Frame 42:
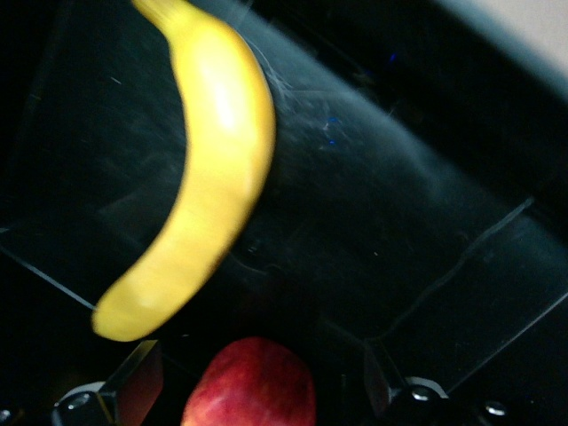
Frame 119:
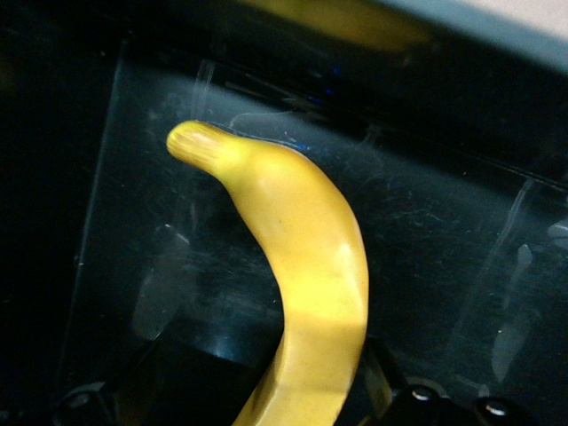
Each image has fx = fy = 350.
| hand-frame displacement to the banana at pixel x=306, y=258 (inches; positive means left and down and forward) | [-1, -2, -1] |
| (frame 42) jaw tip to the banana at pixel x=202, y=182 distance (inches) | 3 |
